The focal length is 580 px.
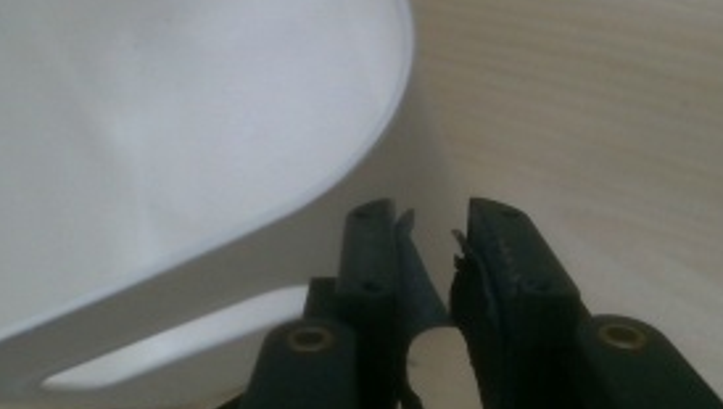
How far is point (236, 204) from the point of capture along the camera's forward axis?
286 millimetres

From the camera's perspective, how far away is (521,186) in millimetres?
250

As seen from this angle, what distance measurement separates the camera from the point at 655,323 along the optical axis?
21.5 cm

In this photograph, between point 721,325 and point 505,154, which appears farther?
point 505,154

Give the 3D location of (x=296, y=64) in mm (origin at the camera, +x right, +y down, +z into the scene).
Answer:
(-34, -74, 305)

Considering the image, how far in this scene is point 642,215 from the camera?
0.230 m

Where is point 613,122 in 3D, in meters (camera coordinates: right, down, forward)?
(0.111, -0.036, 0.248)

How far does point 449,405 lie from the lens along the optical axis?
0.749 feet

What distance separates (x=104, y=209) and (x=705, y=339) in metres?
0.276

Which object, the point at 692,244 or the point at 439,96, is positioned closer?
the point at 692,244

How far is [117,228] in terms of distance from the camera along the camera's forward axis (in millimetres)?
293

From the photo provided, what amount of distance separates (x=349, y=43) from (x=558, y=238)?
0.145m

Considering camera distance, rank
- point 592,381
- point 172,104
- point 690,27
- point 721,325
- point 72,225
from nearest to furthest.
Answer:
point 592,381 → point 721,325 → point 690,27 → point 72,225 → point 172,104

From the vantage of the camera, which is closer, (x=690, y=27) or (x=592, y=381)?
(x=592, y=381)

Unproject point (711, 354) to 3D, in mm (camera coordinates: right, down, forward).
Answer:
(129, 55, 206)

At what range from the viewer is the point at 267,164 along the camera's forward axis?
289 mm

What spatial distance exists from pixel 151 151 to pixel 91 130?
0.032m

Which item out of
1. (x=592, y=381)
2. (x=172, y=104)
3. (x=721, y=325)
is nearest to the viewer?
(x=592, y=381)

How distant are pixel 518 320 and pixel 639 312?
171 millimetres

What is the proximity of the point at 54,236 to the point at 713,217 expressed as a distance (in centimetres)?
28.8

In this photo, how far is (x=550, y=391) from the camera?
7.6cm

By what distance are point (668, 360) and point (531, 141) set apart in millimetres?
201

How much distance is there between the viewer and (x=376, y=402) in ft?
0.254
